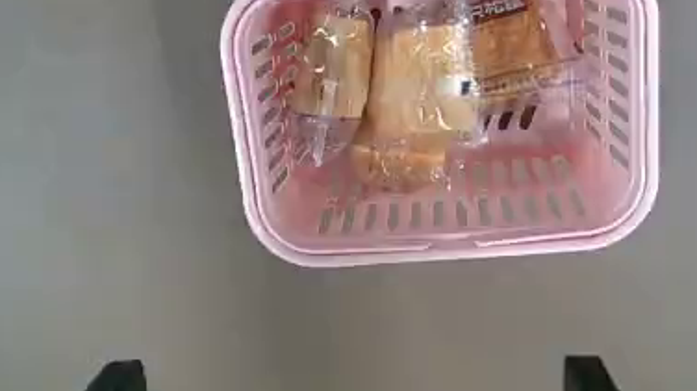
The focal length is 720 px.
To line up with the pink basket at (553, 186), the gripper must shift right.
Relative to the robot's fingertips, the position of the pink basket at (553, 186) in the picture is higher.
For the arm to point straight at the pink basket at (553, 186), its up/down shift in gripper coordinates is 45 mm down.
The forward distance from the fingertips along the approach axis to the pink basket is 374 mm.
